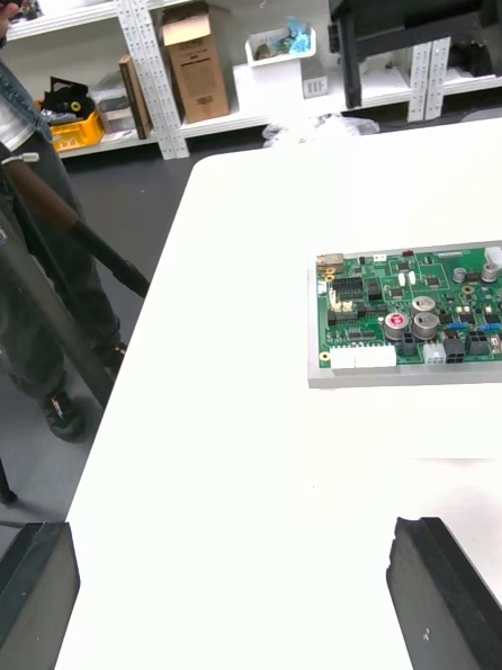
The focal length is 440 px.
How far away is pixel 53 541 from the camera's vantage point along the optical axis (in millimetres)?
93

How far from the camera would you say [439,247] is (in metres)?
0.445

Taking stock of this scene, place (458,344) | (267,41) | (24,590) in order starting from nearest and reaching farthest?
(24,590), (458,344), (267,41)

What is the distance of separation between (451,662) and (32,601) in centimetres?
7.5

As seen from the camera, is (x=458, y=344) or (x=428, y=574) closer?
(x=428, y=574)

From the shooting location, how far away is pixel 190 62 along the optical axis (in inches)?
89.53

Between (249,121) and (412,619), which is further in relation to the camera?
(249,121)

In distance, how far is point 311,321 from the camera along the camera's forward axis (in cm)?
40.8

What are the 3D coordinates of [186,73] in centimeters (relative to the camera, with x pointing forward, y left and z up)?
(231.1, 34.2, 138.4)

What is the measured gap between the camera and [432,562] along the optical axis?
0.297 ft

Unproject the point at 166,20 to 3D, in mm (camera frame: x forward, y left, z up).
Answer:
(2257, 440, 1632)

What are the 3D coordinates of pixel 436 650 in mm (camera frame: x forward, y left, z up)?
(82, -35, -59)

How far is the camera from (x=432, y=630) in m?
0.084

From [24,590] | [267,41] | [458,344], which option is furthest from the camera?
[267,41]

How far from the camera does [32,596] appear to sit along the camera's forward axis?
0.259 feet

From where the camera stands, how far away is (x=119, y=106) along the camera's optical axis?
246.4cm

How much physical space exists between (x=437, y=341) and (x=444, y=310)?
41mm

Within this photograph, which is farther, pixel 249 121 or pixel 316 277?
pixel 249 121

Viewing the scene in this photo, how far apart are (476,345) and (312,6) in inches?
102.66

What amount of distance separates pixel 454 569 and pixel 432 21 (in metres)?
0.345

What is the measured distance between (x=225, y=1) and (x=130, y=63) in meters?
0.610

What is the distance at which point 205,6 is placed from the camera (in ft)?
7.318

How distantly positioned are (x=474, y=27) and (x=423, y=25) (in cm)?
3.6
